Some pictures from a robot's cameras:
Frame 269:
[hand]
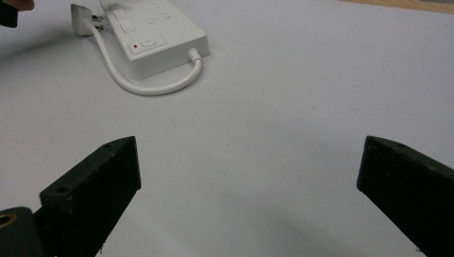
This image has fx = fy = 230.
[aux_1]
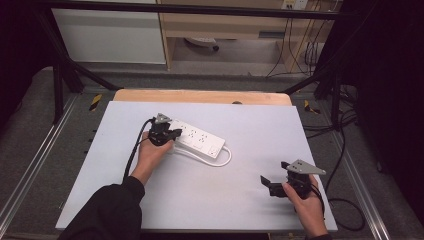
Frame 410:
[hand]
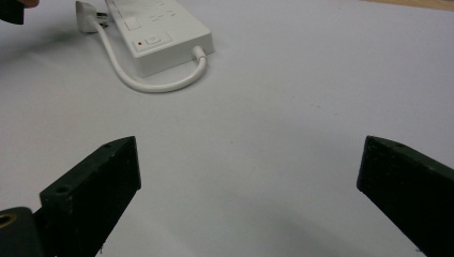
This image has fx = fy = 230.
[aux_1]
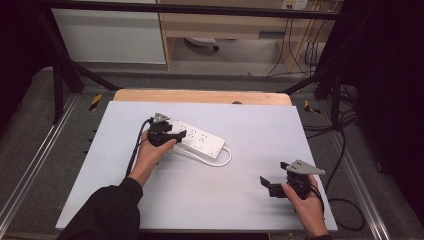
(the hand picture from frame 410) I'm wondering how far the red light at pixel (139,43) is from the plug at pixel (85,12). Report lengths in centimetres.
13.4 centimeters
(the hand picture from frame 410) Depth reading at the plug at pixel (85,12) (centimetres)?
30.6 centimeters
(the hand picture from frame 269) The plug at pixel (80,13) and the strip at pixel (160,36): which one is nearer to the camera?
The strip
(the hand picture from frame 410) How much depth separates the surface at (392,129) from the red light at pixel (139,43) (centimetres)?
7.1 centimeters
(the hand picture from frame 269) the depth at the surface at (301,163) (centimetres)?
16.0 centimeters
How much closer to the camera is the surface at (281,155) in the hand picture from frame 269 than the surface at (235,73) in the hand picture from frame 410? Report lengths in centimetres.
6.8 centimeters
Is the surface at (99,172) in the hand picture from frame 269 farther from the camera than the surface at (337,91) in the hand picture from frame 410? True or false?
False
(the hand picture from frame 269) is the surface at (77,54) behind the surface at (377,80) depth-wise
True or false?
True
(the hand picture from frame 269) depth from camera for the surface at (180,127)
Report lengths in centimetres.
19.2 centimeters
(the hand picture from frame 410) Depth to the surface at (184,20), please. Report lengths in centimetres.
27.0 centimeters
